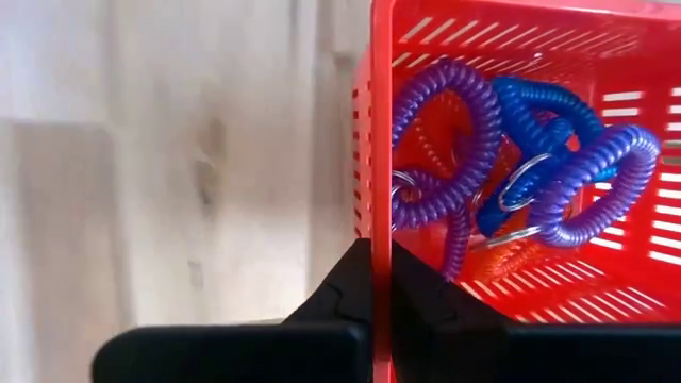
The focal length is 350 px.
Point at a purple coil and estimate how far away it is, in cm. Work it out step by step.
Pixel: (625, 147)
Endpoints: (542, 240), (650, 132)
Apparent size = sqrt((650 - 542)**2 + (240 - 132)**2) = 153 px
Actual size ~ 6.4 cm
Distance = focal length * actual size / apparent size = 350 * 6.4 / 153 = 14.6 cm
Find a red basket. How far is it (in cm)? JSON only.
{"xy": [594, 46], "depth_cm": 14.5}
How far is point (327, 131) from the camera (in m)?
0.179
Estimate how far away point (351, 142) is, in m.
0.183
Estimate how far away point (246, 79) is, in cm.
16.5
